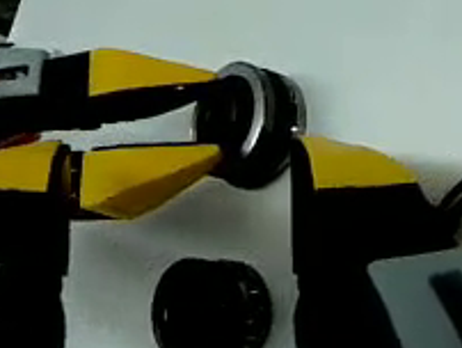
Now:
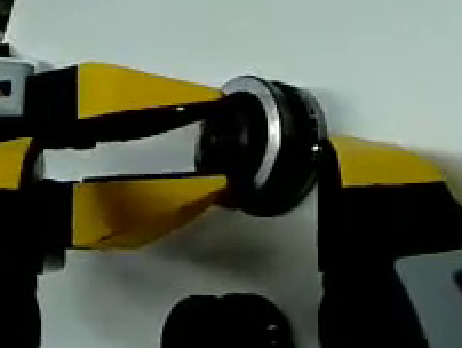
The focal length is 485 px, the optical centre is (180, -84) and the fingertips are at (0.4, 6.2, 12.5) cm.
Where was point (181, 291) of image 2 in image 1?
[174, 255]
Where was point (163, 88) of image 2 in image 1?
[166, 70]
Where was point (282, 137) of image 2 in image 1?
[266, 115]
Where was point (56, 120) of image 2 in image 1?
[68, 101]
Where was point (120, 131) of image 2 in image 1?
[124, 112]
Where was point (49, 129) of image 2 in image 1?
[62, 110]
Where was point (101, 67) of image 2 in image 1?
[112, 52]
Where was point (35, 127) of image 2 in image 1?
[50, 109]
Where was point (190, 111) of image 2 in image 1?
[188, 90]
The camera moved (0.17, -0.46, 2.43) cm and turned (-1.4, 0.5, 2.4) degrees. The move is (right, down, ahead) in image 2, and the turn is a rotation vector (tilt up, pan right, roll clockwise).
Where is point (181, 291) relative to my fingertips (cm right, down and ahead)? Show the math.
Same point in image 1: (174, 255)
Lens distortion: too large to triangulate
Estimated depth ≈ 14.2 cm
Right of the camera ≈ 0.0 cm
Down from the camera ≈ 14.1 cm
Offset = (right, down, depth) − fingertips = (0.0, 14.1, 14.2) − (0.4, 6.2, 12.5) = (-0.4, 7.9, 1.7) cm
Is that point where the fingertips would close? no
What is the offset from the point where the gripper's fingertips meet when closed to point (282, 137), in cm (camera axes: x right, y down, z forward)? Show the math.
Same point in image 1: (266, 115)
Lens distortion: too large to triangulate
Estimated depth ≈ 11.8 cm
Right of the camera ≈ 2.7 cm
Down from the camera ≈ 5.9 cm
Offset = (right, down, depth) − fingertips = (2.7, 5.9, 11.8) − (0.4, 6.2, 12.5) = (2.3, -0.3, -0.7) cm
Is that point where the fingertips would close? maybe
